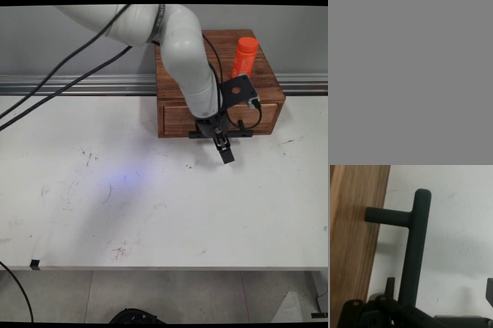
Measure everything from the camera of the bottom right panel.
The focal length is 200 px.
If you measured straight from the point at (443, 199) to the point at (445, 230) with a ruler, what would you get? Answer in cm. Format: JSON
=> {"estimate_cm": 3.8}
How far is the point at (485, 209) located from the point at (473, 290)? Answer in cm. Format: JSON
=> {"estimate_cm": 9.2}
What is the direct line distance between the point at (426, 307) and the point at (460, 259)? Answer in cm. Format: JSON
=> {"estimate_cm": 6.6}
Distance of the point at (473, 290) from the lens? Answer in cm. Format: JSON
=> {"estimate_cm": 22.7}
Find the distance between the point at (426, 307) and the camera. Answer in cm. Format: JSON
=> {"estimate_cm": 22.9}
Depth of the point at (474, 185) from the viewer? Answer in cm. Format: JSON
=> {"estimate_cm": 24.4}
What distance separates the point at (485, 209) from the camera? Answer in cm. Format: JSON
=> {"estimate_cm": 23.9}
